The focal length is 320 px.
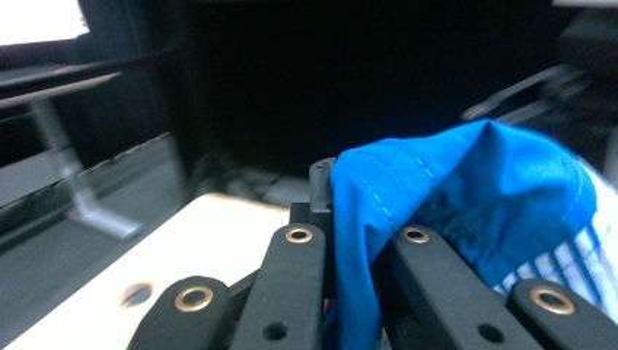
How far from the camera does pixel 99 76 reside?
44.10 inches

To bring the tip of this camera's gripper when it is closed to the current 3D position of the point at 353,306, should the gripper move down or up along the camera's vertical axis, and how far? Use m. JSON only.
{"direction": "down", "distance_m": 0.023}

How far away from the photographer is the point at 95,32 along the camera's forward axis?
5.911 feet

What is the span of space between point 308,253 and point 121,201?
199.5cm

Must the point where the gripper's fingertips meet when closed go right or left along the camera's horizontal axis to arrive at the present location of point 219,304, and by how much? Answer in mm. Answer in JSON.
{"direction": "left", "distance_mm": 26}

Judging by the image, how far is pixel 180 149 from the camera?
152.3 cm

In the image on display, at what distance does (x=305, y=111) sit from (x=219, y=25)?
0.565 meters

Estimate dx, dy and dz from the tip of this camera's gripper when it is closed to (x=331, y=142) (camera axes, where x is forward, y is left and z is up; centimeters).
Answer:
(140.7, -9.8, 16.7)

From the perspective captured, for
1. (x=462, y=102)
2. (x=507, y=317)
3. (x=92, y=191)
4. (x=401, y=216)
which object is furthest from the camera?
(x=92, y=191)

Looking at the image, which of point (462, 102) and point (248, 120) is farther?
point (248, 120)

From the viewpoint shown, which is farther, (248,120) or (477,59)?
(248,120)

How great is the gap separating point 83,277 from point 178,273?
1117mm

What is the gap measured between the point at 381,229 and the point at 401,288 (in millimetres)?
14

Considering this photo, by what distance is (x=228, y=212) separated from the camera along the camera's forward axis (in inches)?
24.11

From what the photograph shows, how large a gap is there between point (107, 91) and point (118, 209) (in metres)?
0.857

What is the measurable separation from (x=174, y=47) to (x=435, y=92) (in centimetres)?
107.8

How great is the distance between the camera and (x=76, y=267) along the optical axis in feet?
4.403

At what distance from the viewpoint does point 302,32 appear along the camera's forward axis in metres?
1.333

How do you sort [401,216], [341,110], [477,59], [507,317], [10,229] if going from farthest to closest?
[10,229], [341,110], [477,59], [401,216], [507,317]

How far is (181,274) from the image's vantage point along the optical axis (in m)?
0.475

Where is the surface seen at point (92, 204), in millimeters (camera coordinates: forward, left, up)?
(1752, 1208, -164)

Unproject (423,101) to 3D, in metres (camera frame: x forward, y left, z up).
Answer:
(1.241, -0.449, 0.291)

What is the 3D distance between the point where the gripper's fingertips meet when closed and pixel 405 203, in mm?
40

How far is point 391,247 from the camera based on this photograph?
74mm

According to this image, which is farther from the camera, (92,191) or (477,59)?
(92,191)

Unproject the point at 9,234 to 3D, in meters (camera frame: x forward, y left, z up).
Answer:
(1.561, 1.488, -0.291)

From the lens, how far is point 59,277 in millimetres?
1291
